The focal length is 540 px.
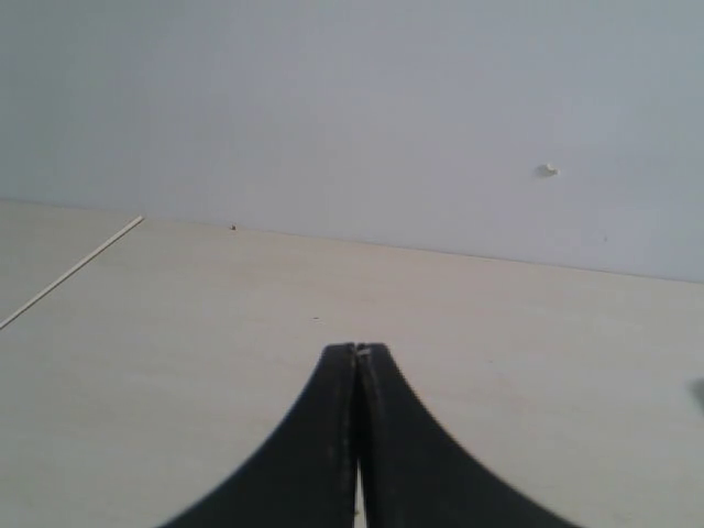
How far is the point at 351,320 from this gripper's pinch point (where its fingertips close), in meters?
0.430

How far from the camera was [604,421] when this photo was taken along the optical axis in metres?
0.433

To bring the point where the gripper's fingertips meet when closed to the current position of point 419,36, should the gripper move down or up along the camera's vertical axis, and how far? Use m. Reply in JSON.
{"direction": "up", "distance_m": 0.252}

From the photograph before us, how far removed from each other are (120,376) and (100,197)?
14.75 inches

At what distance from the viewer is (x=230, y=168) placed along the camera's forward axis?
27.41 inches

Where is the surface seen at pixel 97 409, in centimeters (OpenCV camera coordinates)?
(-19.2, 12.9, 41.5)

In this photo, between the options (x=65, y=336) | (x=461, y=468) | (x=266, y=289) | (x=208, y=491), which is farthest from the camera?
(x=266, y=289)

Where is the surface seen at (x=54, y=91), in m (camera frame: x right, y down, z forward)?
(-0.368, -0.184, 0.682)

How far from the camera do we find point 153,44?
63.5 centimetres

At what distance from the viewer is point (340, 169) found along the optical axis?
0.675m

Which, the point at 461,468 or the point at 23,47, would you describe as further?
the point at 23,47

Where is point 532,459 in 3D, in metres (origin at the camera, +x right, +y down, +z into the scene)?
(0.132, 0.158, 0.393)

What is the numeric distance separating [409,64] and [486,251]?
0.836 ft

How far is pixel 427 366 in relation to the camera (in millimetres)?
484

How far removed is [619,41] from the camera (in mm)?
567

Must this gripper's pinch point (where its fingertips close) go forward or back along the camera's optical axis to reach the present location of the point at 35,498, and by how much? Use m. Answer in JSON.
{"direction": "forward", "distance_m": 0.222}

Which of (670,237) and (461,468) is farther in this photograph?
(670,237)

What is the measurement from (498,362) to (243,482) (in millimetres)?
462

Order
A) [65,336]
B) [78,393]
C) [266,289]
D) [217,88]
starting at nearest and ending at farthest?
1. [78,393]
2. [65,336]
3. [266,289]
4. [217,88]

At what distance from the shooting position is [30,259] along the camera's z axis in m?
0.629

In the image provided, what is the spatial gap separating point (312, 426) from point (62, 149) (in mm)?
754

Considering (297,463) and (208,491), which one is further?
(208,491)

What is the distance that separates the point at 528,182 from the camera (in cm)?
65.0

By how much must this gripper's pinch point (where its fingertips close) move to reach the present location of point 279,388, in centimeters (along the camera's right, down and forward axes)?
(-5.9, 9.1, 32.6)

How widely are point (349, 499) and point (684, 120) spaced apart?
0.660 m

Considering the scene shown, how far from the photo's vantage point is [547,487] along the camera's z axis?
37.1 centimetres

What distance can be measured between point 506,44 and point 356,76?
0.540ft
